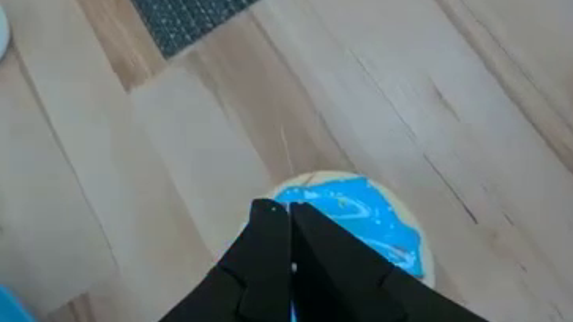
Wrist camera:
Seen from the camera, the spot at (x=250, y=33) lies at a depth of 26.1 cm.
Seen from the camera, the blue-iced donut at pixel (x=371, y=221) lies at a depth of 21.1 cm.
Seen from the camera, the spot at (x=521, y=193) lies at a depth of 23.4 cm.
